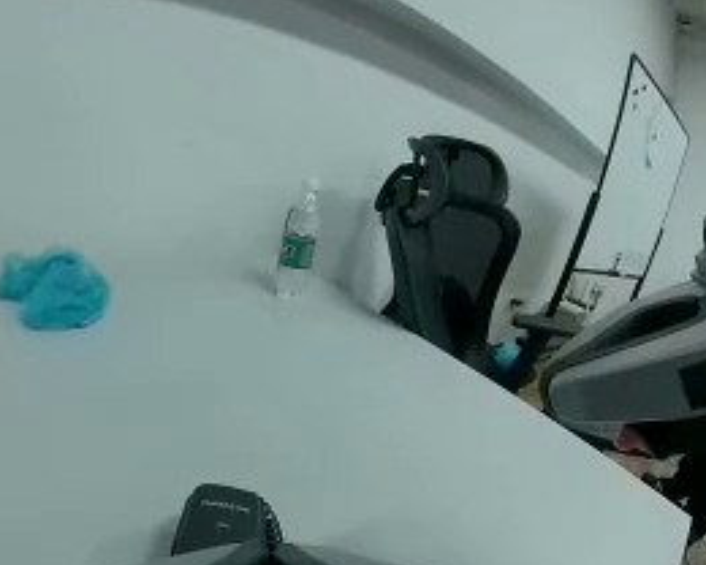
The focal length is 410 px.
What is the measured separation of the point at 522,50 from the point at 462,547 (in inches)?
69.46

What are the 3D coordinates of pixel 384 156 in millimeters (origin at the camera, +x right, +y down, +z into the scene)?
(108, -418, 1380)

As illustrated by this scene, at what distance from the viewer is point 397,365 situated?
0.62 m

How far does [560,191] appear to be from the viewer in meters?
2.55

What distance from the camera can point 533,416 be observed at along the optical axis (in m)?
0.57

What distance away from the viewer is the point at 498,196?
1.11 meters

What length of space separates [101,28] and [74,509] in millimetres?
891

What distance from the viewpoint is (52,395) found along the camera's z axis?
0.34m

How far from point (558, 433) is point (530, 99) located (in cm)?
164.7

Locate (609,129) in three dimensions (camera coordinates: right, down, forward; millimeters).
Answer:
(1591, -972, 2420)

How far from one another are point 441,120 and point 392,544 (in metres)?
1.51

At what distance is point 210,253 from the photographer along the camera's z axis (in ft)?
3.34

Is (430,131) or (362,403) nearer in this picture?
(362,403)

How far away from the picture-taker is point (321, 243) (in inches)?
50.64

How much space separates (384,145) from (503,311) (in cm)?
146.6

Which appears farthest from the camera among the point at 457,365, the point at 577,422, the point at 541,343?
the point at 541,343

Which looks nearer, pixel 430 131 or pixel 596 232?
pixel 430 131

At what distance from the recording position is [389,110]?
1.34m

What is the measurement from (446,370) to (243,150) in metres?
0.73

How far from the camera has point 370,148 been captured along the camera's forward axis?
1.32m

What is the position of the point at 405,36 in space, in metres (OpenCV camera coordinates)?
(0.191, -0.796, 1.292)

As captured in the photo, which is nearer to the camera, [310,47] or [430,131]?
[310,47]

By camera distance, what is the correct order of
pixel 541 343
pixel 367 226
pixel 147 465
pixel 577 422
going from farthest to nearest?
1. pixel 367 226
2. pixel 541 343
3. pixel 147 465
4. pixel 577 422
